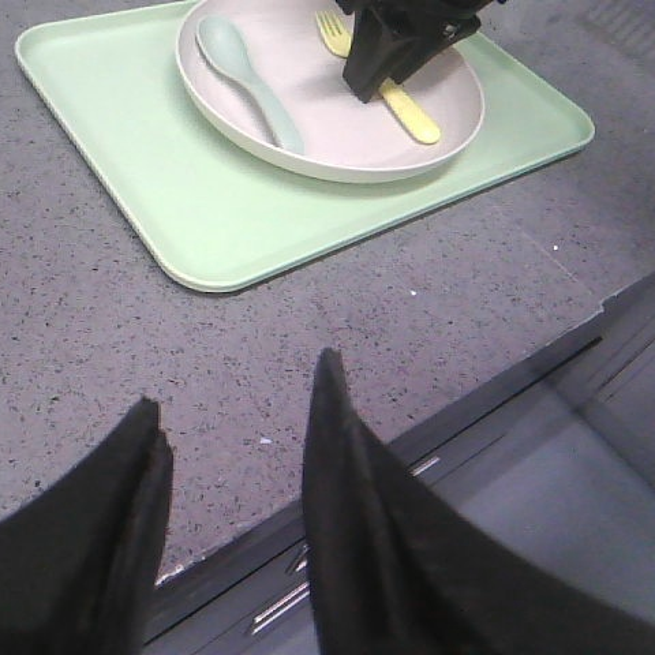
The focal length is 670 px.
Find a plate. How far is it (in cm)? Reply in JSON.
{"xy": [355, 139], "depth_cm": 47.1}
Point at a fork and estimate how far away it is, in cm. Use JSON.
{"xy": [407, 109], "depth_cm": 49.7}
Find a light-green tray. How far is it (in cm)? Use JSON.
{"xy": [225, 219], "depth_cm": 40.5}
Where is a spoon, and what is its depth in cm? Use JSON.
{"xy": [219, 37], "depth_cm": 49.2}
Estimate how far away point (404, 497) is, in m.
0.09
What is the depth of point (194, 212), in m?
0.40
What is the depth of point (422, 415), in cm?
34.4
